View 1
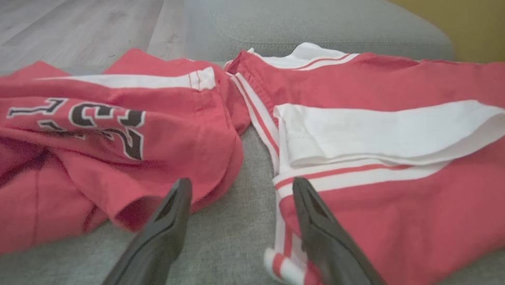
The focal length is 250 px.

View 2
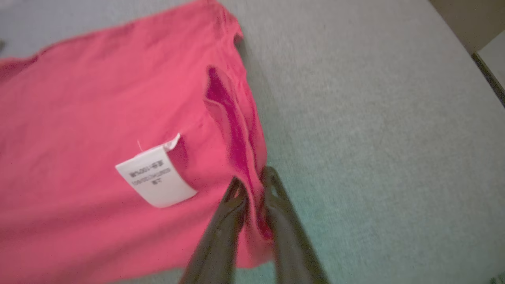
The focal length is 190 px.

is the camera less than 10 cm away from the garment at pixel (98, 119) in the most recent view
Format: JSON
{"result": false}
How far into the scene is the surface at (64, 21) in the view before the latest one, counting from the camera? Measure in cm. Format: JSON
{"result_cm": 147.4}
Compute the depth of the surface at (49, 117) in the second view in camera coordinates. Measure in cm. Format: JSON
{"result_cm": 16.5}
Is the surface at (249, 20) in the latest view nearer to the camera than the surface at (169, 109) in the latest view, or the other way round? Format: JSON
{"result": "surface at (169, 109) in the latest view"}
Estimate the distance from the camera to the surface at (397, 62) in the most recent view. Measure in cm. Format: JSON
{"result_cm": 17.5}
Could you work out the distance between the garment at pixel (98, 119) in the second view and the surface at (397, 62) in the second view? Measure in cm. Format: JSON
{"result_cm": 27.2}
